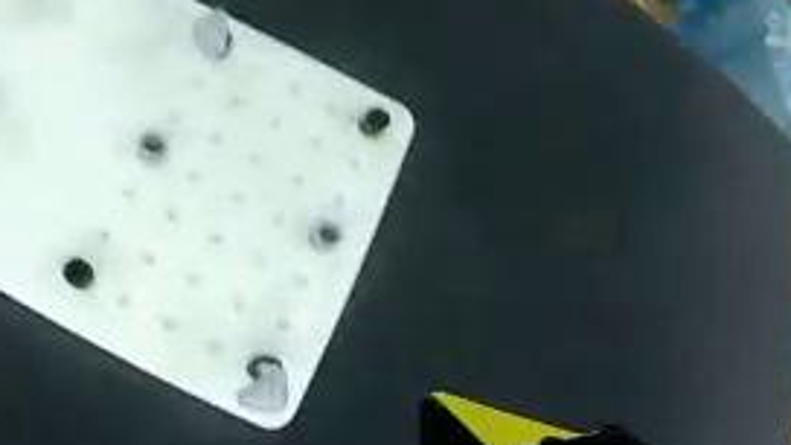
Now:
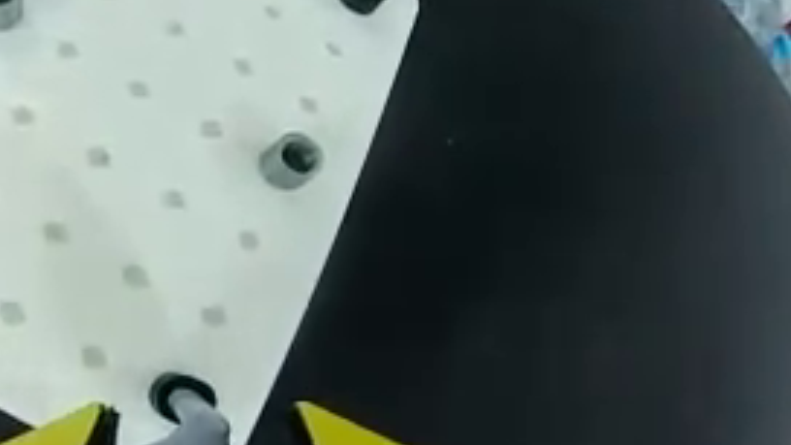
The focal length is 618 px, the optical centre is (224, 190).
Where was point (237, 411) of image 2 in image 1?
[295, 374]
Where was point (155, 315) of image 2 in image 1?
[250, 325]
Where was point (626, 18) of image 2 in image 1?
[593, 101]
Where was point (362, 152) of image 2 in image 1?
[372, 228]
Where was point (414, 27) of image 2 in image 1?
[411, 143]
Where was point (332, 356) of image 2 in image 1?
[355, 350]
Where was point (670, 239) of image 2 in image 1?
[623, 271]
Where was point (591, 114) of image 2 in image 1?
[552, 184]
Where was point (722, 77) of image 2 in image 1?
[693, 132]
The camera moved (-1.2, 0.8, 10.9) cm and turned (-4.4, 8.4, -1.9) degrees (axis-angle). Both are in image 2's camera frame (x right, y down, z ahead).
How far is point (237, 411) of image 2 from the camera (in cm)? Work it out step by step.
Match in image 1: (295, 374)
Lens distortion: too large to triangulate
Estimated depth ≈ 13.5 cm
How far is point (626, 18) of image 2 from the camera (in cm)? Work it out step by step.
Match in image 1: (593, 101)
Lens distortion: too large to triangulate
Estimated depth ≈ 23.2 cm
